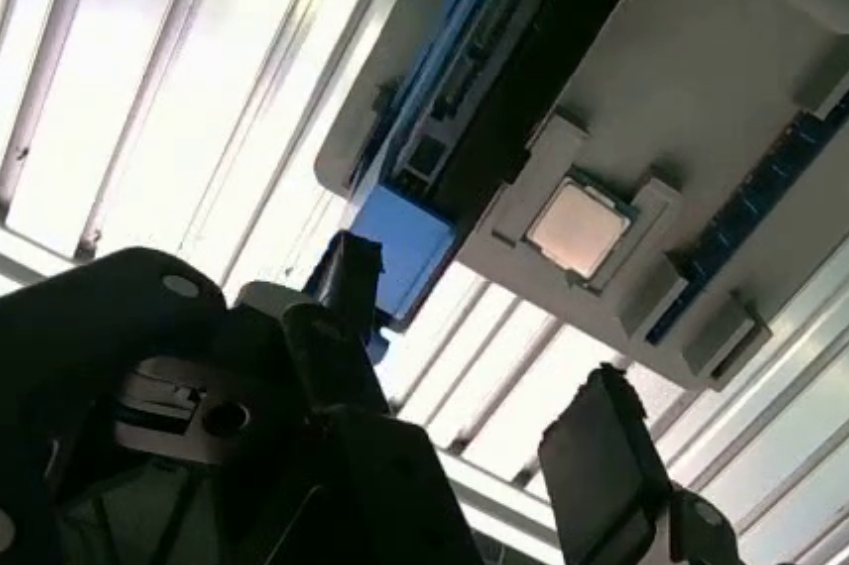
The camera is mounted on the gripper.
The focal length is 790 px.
[request] In a list sorted by decreasing x-coordinate, would an object exactly at the image centre come before or after the tray at x=727, y=94?
(a) after
(b) before
[reply] (a) after
[request] Using clock directions with 12 straight ahead, is the tray at x=727, y=94 nearer 3 o'clock or 9 o'clock for someone in front of the camera facing it?
(a) 9 o'clock
(b) 3 o'clock
[reply] (a) 9 o'clock
[request] If I flick the chip at x=580, y=228 sideways toward whichever left-or-right border of the image is closest, does it go right or left?
(a) right
(b) left
[reply] (a) right
[request] Which side of the photo is the chip at x=580, y=228 on, left or right?
(a) right
(b) left
[reply] (a) right
